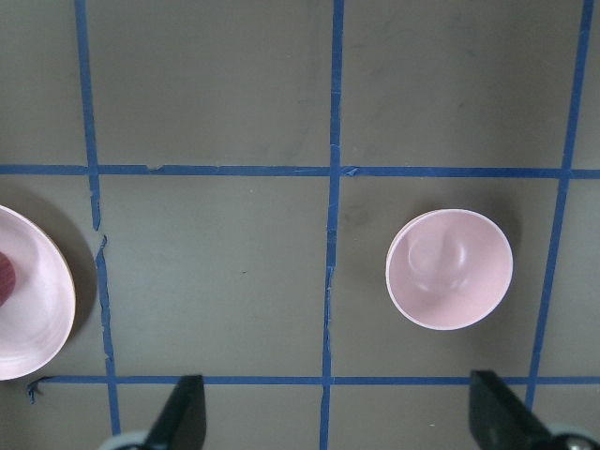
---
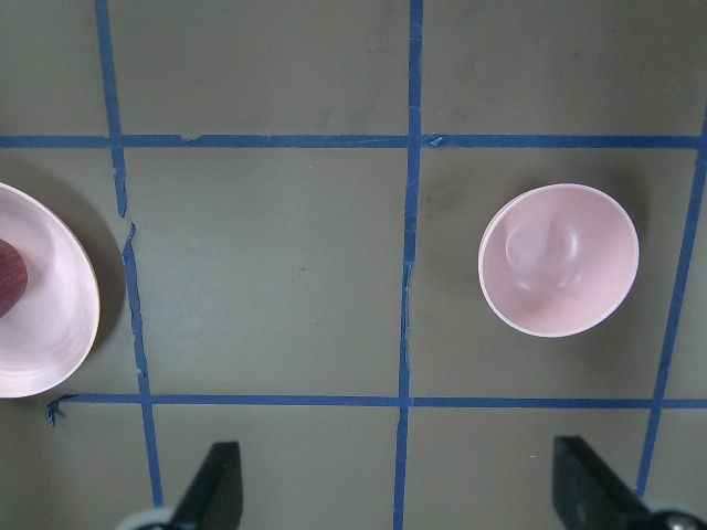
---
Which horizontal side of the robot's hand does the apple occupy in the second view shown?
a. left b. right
a.
